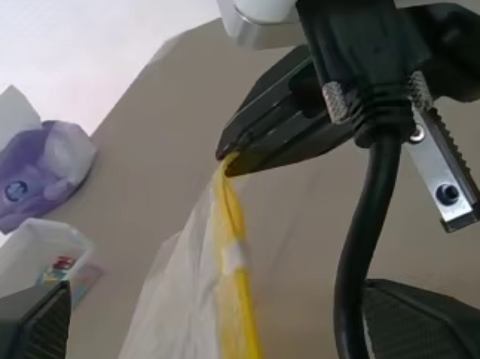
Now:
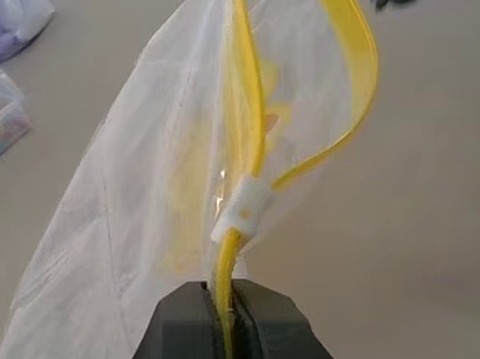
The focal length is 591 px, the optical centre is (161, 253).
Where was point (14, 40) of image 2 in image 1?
[67, 185]
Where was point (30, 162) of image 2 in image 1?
[111, 305]
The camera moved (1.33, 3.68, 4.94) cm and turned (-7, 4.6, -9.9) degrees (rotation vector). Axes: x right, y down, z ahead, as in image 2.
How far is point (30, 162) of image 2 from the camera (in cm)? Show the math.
Same point in image 1: (111, 305)
Lens distortion: small
Without the rotation = (111, 305) rotated by (7, -4.6, 9.9) degrees = (61, 220)
Disparity in y = 220 − 162 = 58 px
Pixels from centre = 220 − 253 = -33 px
Depth = (focal length × move down − pixels from centre × move ahead) ÷ disparity = (591 × 3.68 − (-33) × 4.94) ÷ 58 = (2174.88 − (-163.02)) ÷ 58 = 2337.9 ÷ 58 = 40.3 cm
